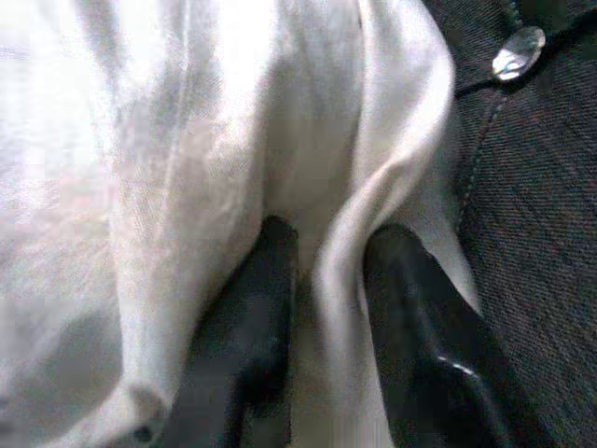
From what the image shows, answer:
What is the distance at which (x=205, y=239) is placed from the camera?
6.4 centimetres

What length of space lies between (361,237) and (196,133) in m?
0.043

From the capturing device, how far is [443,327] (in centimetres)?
6.1

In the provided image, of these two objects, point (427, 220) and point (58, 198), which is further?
point (427, 220)

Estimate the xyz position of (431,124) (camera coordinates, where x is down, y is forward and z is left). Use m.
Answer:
(-0.023, 0.093, -0.032)

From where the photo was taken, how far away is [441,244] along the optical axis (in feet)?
0.348

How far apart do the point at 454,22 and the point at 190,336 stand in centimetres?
13.0

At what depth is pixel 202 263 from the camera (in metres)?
0.064

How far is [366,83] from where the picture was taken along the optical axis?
90 millimetres

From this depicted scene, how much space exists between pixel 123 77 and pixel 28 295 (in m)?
0.045

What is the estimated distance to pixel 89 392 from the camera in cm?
7.6

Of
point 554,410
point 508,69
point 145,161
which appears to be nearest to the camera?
point 145,161

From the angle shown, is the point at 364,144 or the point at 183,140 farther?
the point at 364,144

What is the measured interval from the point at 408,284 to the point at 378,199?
25 millimetres

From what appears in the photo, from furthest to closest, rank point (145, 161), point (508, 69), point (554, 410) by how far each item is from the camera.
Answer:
point (508, 69), point (554, 410), point (145, 161)

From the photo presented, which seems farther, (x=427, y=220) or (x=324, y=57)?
(x=427, y=220)

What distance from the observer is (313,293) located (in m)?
0.088

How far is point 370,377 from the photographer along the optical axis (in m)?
0.088

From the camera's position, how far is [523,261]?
9.8 cm

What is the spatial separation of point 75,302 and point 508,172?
109 millimetres

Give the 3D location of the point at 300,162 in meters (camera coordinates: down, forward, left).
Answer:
(-0.013, 0.084, 0.000)

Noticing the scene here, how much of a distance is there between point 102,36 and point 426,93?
74 millimetres

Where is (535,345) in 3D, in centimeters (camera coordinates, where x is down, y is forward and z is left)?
(3.1, 9.3, -5.8)
